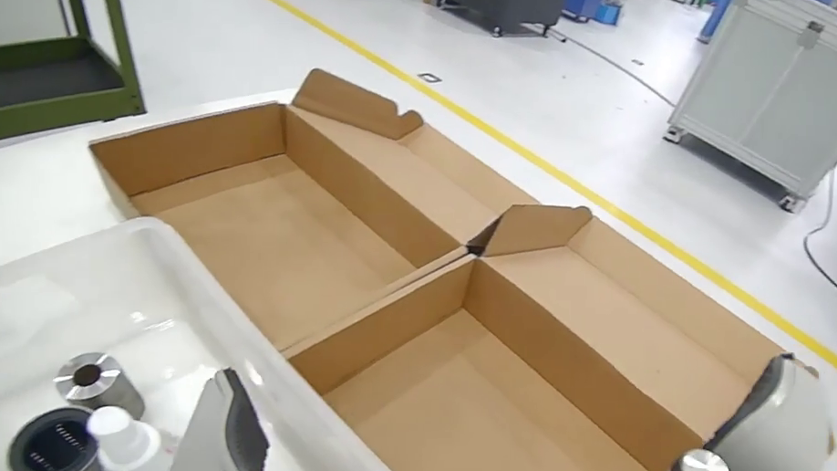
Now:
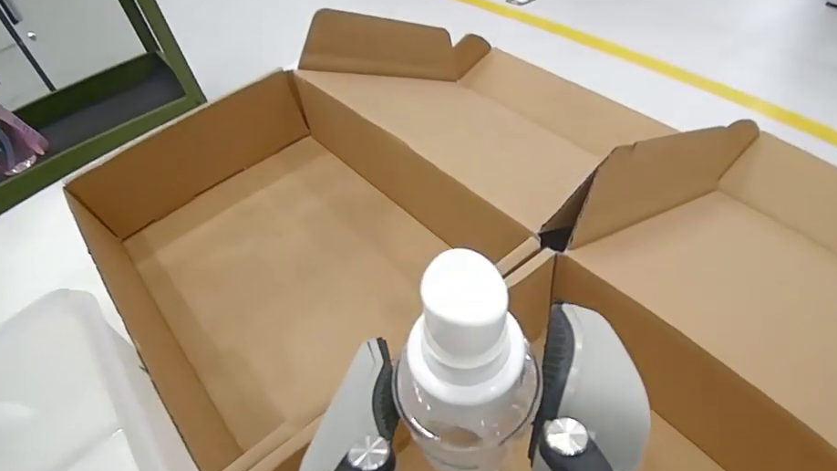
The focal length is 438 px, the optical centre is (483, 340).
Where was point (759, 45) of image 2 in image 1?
[612, 159]
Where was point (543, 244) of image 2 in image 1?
[469, 251]
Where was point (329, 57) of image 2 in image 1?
[314, 102]
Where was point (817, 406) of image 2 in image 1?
[603, 345]
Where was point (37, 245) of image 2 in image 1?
[19, 189]
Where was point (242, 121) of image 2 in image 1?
[238, 132]
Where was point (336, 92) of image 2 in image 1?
[321, 129]
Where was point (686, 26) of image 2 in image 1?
[560, 132]
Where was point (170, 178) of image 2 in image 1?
[171, 160]
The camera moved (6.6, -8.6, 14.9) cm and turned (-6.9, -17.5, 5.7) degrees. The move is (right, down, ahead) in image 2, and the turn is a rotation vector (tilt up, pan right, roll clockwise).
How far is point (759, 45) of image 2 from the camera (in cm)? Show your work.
Same point in image 1: (612, 159)
Lens distortion: too large to triangulate
Estimated depth ~ 168.3 cm
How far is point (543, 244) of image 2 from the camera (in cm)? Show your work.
Same point in image 1: (469, 251)
Lens distortion: small
Without the rotation = (469, 251) rotated by (6.9, 17.5, -5.7) degrees = (595, 185)
Shift in y = 185 - 244 = -59 px
Pixels from centre = 185 - 340 = -155 px
Depth = (focal length * move down - pixels from centre * move ahead) / shift = (438 * (-8.6) - (-155) * 14.9) / (-59) = (-3766.8 - (-2309.5)) / (-59) = -1457.3 / (-59) = 24.7 cm
